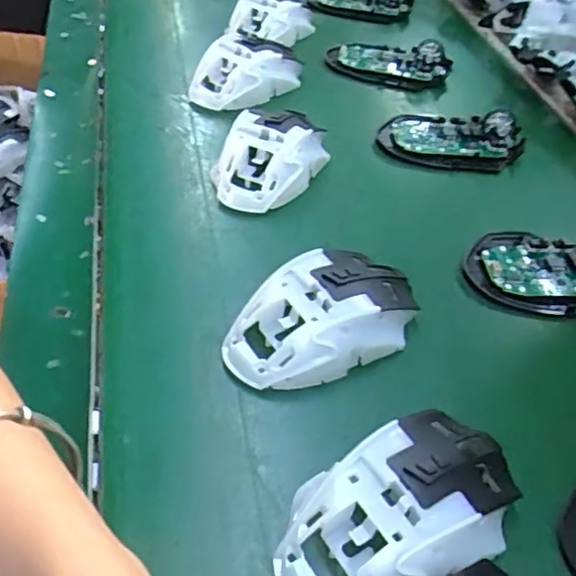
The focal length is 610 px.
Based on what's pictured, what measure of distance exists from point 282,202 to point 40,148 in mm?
187

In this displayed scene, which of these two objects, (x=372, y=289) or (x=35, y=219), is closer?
(x=372, y=289)

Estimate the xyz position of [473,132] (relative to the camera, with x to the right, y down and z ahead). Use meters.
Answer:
(0.150, -0.126, 0.498)

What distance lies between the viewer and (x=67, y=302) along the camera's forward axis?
1.169 ft

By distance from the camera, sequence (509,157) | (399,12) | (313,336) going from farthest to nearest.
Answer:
1. (399,12)
2. (509,157)
3. (313,336)

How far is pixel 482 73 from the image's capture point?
61.9cm

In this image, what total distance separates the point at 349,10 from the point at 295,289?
467mm

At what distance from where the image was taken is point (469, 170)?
478 millimetres

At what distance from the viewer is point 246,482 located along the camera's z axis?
0.287m

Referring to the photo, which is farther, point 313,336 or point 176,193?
point 176,193

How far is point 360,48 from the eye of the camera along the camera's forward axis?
59.9 centimetres

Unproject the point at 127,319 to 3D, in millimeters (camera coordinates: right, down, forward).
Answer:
(-93, 18, 358)

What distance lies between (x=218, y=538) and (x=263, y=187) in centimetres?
23.9

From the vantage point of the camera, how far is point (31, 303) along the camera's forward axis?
0.357 m

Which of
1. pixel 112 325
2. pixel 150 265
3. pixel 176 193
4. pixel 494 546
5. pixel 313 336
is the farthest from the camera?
pixel 176 193

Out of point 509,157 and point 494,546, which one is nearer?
point 494,546

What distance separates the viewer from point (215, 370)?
1.079 ft

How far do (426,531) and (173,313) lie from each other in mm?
189

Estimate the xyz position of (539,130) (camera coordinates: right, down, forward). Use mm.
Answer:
(241, -151, 588)

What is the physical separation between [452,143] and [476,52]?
222 mm

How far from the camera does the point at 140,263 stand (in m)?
0.400

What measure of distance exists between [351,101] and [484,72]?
17.7cm

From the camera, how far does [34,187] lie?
430mm
